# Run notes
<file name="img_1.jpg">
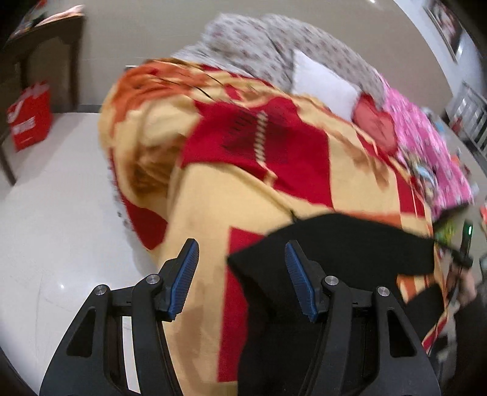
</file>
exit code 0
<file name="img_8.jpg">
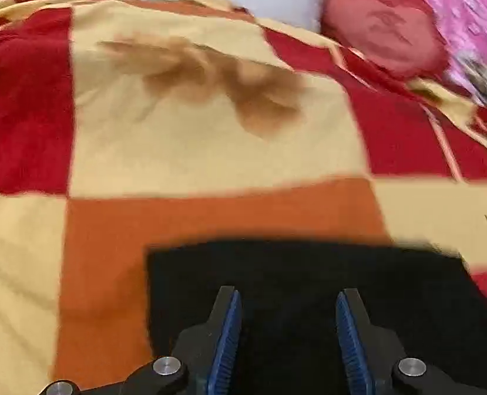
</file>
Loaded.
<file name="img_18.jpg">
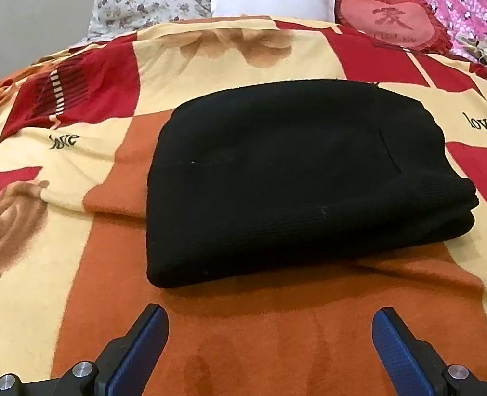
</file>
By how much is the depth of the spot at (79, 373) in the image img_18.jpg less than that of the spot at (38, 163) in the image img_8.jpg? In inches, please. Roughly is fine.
7
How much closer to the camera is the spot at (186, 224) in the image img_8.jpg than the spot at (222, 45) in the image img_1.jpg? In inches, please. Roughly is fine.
15
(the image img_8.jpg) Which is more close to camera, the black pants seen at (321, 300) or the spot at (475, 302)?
black pants seen at (321, 300)
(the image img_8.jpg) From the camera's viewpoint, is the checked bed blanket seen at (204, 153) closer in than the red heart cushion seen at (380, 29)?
Yes
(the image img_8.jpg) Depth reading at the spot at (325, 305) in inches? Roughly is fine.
6
